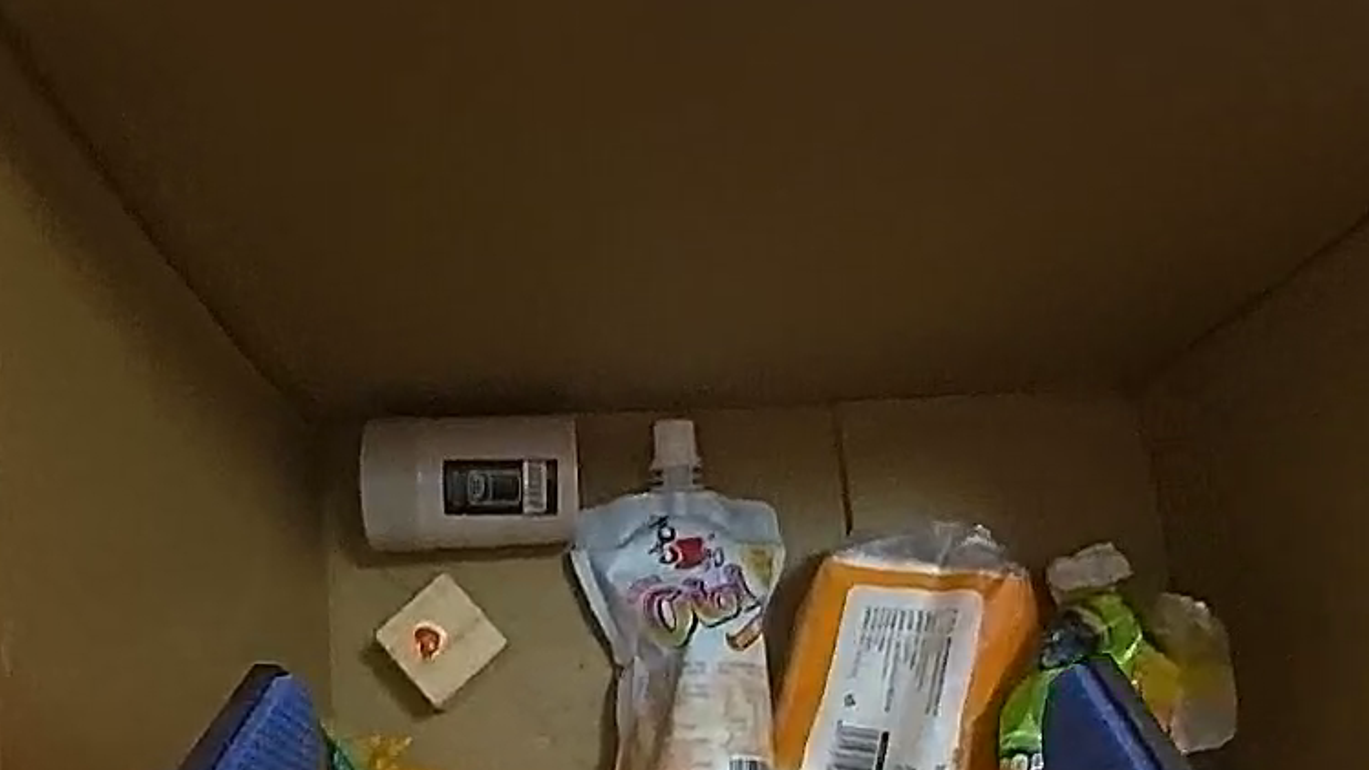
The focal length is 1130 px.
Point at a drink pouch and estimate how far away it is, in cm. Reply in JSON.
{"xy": [688, 699], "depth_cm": 37.5}
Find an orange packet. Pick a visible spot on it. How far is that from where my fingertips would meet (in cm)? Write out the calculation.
Where the fingertips would meet: pixel (686, 688), depth ≈ 13.1 cm
Orange packet: pixel (905, 699), depth ≈ 38.9 cm
Ahead = object depth - fingertip depth = 38.9 - 13.1 = 25.8 cm
Right of the fingertips ≈ 7.8 cm
Down from the fingertips ≈ 7.5 cm
Total distance = √(ahead² + right² + down²) = √(25.8² + 7.8² + 7.5²) = 28.0 cm
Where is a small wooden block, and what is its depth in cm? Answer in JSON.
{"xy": [435, 644], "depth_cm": 39.0}
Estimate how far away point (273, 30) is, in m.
0.185
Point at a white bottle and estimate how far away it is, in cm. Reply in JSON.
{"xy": [470, 481], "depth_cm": 38.9}
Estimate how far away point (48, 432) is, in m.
0.193
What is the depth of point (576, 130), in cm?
22.9
